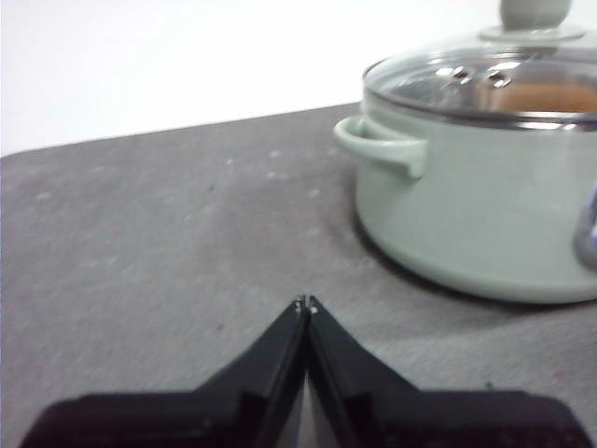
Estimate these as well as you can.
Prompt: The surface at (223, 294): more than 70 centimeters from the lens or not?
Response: no

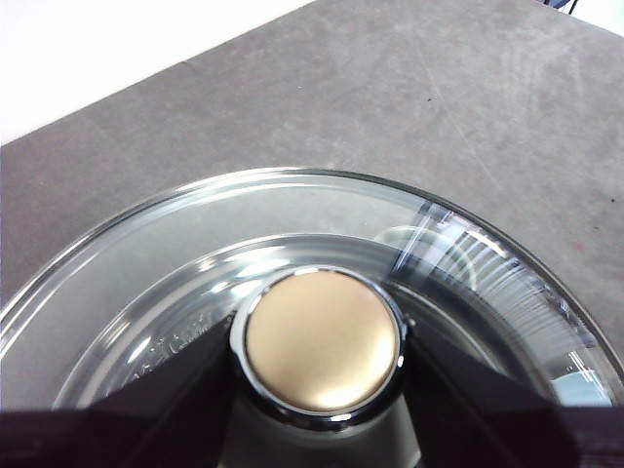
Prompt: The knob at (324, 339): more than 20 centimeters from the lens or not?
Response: no

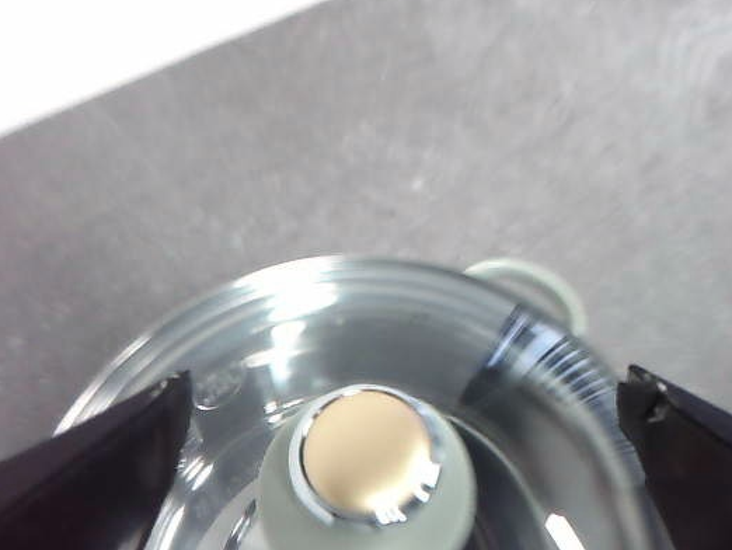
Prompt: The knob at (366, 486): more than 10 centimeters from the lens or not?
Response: yes

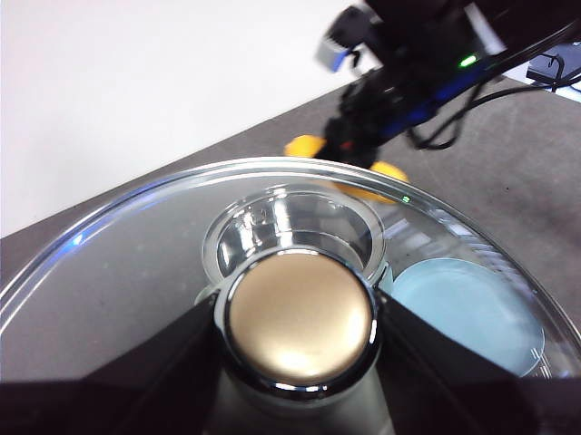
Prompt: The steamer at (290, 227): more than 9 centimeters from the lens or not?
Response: yes

